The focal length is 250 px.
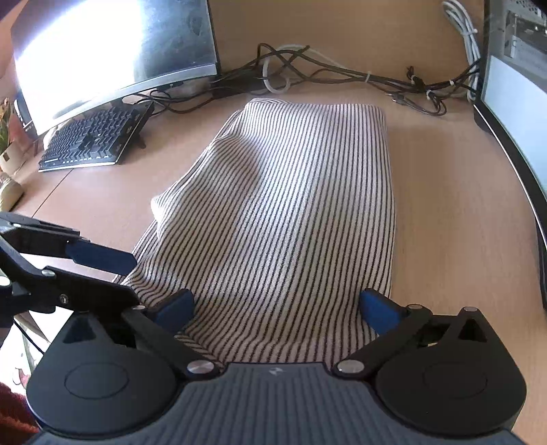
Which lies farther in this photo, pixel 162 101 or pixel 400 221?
pixel 162 101

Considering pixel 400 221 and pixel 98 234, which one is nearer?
pixel 400 221

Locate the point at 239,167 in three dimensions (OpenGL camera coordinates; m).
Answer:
(-0.037, 0.061, -0.239)

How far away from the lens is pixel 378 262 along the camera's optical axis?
174 mm

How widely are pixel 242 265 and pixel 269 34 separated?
0.450 meters

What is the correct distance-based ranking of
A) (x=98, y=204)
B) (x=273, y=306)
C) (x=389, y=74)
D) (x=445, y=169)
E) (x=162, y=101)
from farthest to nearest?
1. (x=162, y=101)
2. (x=389, y=74)
3. (x=98, y=204)
4. (x=445, y=169)
5. (x=273, y=306)

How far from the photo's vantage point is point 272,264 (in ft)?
0.576

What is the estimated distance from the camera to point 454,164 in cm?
24.8

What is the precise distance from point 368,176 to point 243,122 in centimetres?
16.7

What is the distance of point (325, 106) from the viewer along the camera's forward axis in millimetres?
272

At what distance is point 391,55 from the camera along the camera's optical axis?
1.162ft

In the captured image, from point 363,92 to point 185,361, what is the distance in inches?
18.17

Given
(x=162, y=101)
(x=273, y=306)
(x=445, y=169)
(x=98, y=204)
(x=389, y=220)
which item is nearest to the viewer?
(x=273, y=306)

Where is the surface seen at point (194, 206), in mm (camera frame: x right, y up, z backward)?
(-69, 21, -206)

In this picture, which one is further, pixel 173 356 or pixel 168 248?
pixel 168 248

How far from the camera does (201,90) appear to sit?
47.7 centimetres

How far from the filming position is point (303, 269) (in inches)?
6.73

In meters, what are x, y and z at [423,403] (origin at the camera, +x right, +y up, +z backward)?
(0.033, -0.038, -0.042)

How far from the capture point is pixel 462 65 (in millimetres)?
301

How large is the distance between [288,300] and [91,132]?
51.7 centimetres

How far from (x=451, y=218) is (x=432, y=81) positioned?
0.330 metres

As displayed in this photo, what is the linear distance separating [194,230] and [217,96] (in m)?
0.383

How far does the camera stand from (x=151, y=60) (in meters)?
0.285
